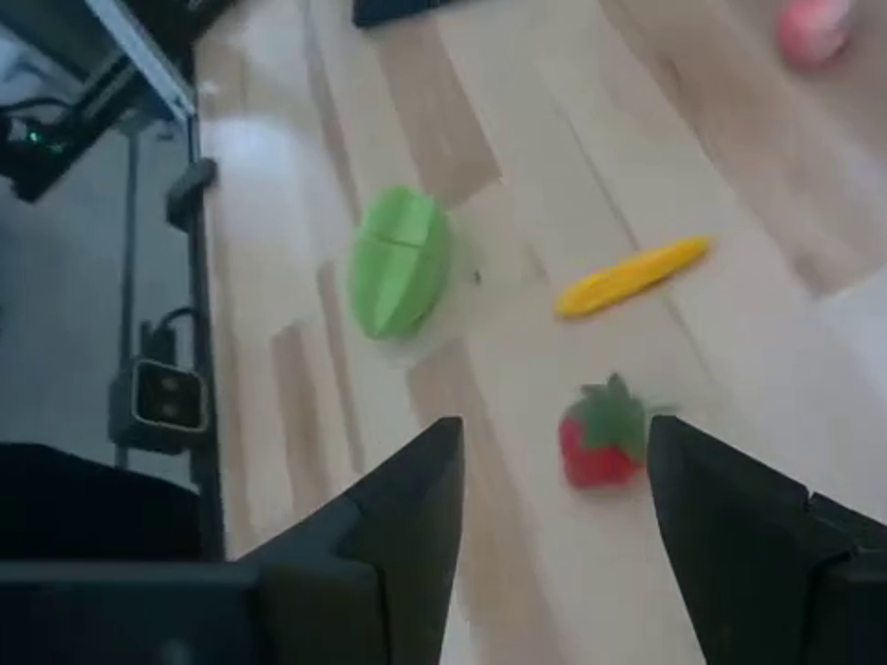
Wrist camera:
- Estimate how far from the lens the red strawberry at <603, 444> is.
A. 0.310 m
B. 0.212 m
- B
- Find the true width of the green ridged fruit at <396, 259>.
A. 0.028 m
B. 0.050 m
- B
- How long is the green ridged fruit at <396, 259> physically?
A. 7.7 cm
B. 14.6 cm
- A
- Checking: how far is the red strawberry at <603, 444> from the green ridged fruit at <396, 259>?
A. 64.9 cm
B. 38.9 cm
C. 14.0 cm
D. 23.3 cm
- C
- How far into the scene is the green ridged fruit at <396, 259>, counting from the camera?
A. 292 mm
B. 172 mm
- A
